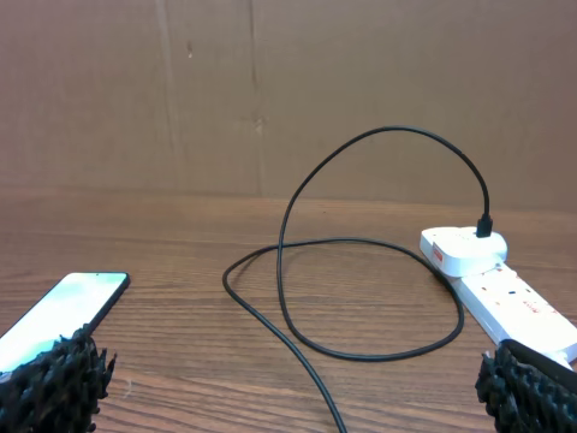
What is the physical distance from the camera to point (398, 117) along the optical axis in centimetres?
56.3

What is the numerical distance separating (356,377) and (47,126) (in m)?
0.66

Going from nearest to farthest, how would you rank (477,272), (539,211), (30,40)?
(477,272) → (539,211) → (30,40)

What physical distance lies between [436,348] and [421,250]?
0.545 ft

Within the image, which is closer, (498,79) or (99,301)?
(99,301)

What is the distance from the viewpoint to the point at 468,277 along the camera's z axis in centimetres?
37.8

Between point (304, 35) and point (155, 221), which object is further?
point (155, 221)

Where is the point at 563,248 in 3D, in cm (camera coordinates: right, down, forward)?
(34.1, 4.0, 46.7)

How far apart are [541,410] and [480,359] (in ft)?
0.92

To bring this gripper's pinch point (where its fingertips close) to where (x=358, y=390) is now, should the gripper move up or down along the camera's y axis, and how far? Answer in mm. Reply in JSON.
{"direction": "down", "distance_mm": 100}

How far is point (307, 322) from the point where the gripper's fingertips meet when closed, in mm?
285

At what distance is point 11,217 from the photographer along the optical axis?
2.041ft

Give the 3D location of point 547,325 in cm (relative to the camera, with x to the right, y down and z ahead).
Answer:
(21.6, 9.1, 31.4)

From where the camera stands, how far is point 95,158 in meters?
0.69

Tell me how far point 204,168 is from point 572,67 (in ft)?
1.81

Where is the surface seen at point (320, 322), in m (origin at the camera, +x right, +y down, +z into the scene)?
(0.031, 0.101, 0.371)

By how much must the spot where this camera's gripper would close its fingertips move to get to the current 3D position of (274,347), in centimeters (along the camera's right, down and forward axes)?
(-1.5, 8.1, 25.2)

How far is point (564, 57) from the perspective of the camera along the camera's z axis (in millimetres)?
491

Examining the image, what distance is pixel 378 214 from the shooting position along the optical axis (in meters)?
0.58

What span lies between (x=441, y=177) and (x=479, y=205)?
0.239ft

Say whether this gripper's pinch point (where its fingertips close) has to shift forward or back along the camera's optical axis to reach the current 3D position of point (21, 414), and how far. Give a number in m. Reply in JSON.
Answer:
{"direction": "back", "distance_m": 0.027}

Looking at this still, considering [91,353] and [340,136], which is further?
[340,136]

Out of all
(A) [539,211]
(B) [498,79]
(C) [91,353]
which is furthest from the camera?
(A) [539,211]

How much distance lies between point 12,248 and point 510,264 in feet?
2.07

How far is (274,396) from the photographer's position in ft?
0.98

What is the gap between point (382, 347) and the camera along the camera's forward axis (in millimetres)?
339

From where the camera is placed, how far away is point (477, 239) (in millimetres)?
379
